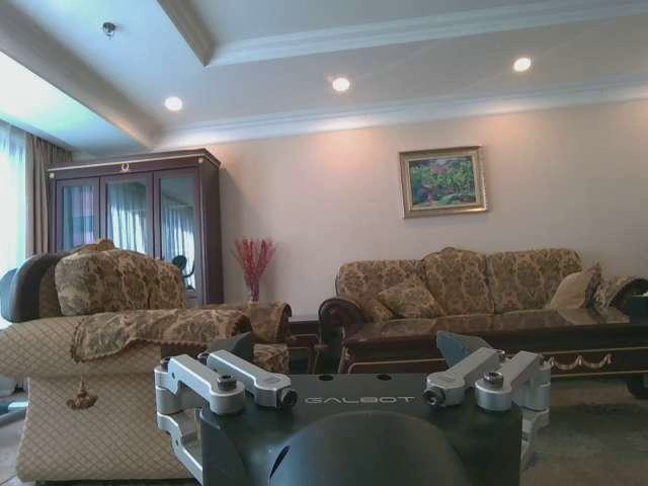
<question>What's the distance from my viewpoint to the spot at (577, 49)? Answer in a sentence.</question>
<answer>From the viewpoint of this photo, the spot at (577, 49) is 319.0 cm away.</answer>
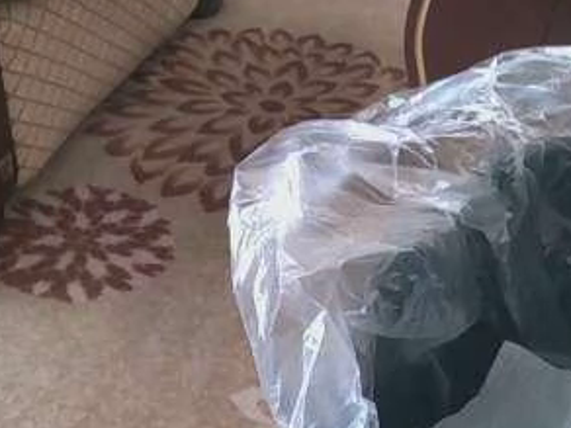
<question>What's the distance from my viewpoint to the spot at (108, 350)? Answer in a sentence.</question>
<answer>From the viewpoint of this photo, the spot at (108, 350) is 79.5 cm away.</answer>
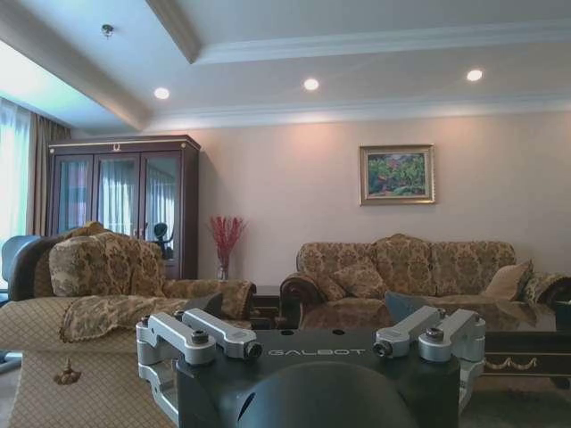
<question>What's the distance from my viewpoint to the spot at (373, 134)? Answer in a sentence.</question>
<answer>From the viewpoint of this photo, the spot at (373, 134) is 384.0 cm away.</answer>
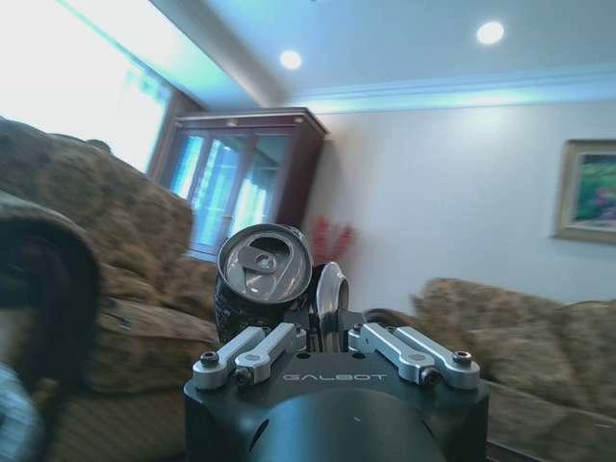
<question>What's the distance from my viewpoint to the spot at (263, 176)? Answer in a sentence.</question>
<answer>From the viewpoint of this photo, the spot at (263, 176) is 308.6 cm away.</answer>
